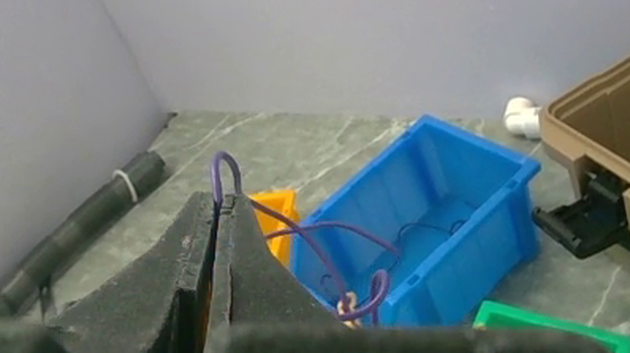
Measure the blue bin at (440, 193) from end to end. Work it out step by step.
Actual size ≈ 22.9 cm
Opposite edges: (358, 294), (514, 152)
Size in the image = √((514 − 358)² + (294 − 152)²) = 211 px
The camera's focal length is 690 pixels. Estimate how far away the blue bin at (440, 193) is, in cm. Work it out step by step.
Depth = focal length × actual size ÷ size in the image = 690 × 22.9 ÷ 211 = 74.9 cm
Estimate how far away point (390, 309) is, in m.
0.598
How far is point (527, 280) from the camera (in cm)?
68.8
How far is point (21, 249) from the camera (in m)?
1.024
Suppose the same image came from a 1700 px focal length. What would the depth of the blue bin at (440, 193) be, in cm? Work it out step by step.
Depth = focal length × actual size ÷ size in the image = 1700 × 22.9 ÷ 211 = 184.5 cm
